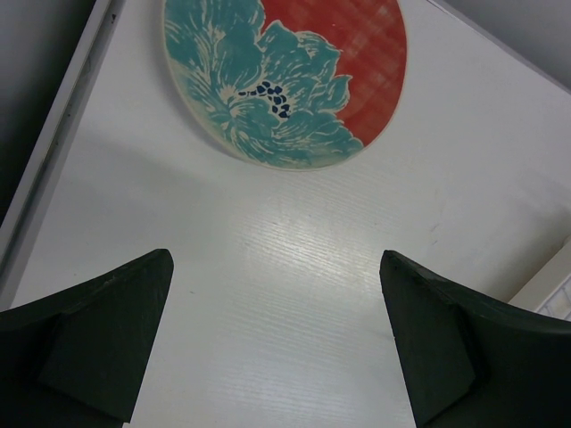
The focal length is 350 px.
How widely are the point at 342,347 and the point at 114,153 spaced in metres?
0.276

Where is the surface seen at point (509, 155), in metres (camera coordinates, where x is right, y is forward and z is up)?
(0.253, 0.394, 0.072)

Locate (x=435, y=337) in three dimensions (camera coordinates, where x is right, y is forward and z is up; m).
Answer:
(0.040, 0.094, -0.032)

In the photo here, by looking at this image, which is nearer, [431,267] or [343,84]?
[343,84]

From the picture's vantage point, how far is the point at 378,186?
349 mm

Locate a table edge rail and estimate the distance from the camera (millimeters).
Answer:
[54,134], 278 millimeters

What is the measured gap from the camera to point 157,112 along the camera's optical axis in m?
0.286

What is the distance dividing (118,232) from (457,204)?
33.8 centimetres

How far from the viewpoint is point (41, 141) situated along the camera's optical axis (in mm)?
280

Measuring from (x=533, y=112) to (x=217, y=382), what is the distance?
0.450 m

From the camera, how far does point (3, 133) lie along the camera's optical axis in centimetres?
28.5

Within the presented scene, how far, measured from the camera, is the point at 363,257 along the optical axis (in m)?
0.350

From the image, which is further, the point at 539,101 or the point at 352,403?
the point at 539,101

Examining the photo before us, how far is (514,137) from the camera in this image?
39.4 cm

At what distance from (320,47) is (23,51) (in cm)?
25.1

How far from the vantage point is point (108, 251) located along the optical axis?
0.929 feet

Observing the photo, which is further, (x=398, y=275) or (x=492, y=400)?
(x=398, y=275)

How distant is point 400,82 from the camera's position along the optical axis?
320 mm
